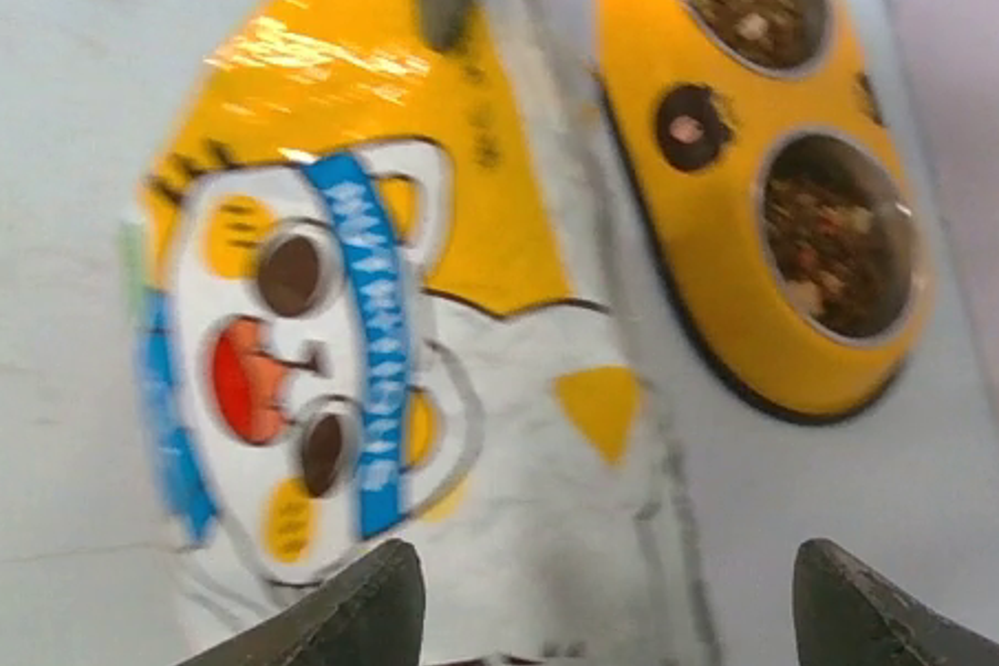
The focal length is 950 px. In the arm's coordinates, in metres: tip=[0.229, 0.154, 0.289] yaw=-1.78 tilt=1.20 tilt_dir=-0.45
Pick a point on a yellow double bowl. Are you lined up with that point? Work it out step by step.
Yellow double bowl: pixel (726, 122)
Where the gripper would land, going straight down: (449, 591)
Offset right in the image ~ 0.225 m
Offset up in the image ~ 0.285 m
Image right, in the arm's axes = (cos(yaw), sin(yaw)) = (cos(-1.78), sin(-1.78)) = (-0.208, -0.978)
Image up, in the arm's axes = (-sin(yaw), cos(yaw)) = (0.978, -0.208)
Move = offset right * image right + offset up * image up = 0.225 * (-0.208, -0.978) + 0.285 * (0.978, -0.208) = (0.232, -0.279) m
New position = tip + move = (0.229, 0.154) + (0.232, -0.279) = (0.461, -0.125) m
Distance to move = sqrt(0.232**2 + (-0.279)**2) = 0.363 m
Lined up (within 0.02 m)? 0.363 >= 0.02, so no
